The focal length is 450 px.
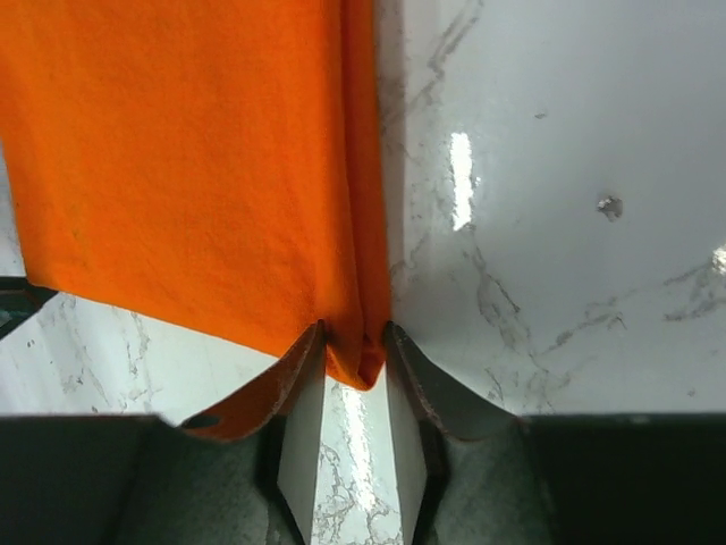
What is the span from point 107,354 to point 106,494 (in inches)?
11.99

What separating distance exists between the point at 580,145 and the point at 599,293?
37 mm

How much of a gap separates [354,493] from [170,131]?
16.7 centimetres

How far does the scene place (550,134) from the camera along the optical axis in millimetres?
105

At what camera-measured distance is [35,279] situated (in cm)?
24.1

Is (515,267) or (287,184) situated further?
(287,184)

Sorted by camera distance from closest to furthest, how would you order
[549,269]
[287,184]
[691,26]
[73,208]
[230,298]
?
1. [691,26]
2. [549,269]
3. [287,184]
4. [230,298]
5. [73,208]

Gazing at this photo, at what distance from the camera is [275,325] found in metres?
0.162

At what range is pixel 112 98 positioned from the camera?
0.169 meters

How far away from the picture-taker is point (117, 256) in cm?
19.6

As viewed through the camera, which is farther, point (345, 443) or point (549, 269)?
point (345, 443)

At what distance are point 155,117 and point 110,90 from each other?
2.6 cm

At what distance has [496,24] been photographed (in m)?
0.103

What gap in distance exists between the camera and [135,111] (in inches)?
6.50

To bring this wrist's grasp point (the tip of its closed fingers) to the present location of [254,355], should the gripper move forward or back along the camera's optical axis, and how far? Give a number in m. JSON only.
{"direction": "forward", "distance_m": 0.052}

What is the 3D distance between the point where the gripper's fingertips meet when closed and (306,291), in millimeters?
22

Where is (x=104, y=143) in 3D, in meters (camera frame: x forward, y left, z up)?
(0.180, 0.105, 0.053)

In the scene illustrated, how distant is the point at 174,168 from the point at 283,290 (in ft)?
0.204

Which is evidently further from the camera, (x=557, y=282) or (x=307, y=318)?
(x=307, y=318)

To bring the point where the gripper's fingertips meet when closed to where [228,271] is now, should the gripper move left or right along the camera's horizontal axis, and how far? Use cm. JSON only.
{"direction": "left", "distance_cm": 4.7}

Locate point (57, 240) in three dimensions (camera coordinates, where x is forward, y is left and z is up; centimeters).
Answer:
(22.4, 15.5, 1.7)

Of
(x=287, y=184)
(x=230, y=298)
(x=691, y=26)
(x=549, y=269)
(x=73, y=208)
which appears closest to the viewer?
(x=691, y=26)

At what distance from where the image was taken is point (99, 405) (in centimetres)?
33.4

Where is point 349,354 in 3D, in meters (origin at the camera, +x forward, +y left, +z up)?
(0.145, 0.004, -0.026)

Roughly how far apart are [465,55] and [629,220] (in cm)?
5.6

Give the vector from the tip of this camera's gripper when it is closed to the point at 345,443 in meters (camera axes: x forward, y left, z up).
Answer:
(0.038, 0.005, -0.051)

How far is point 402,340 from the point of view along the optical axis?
127 mm
